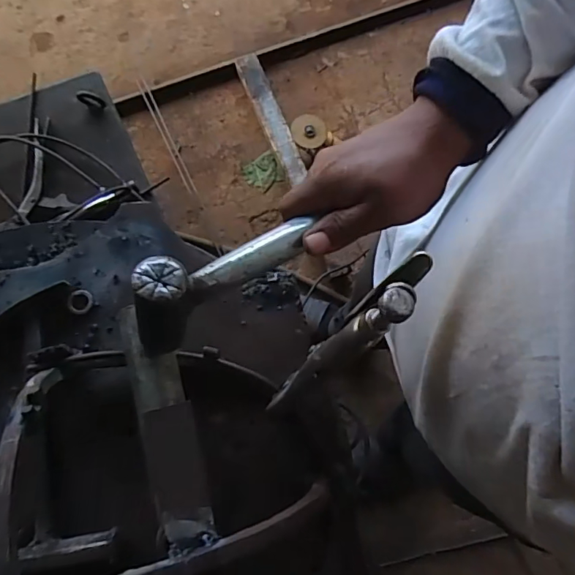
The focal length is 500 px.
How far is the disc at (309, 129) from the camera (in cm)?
124.0
